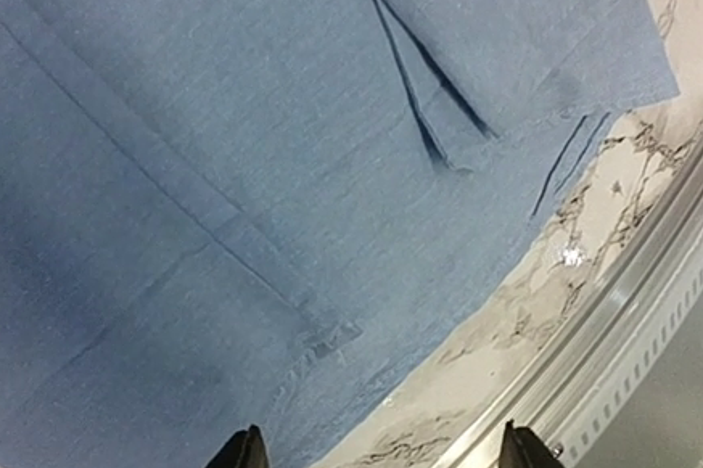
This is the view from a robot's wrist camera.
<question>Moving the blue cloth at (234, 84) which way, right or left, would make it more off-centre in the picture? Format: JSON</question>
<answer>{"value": "left"}</answer>
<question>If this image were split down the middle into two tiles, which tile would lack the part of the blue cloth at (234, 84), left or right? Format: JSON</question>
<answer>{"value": "right"}</answer>
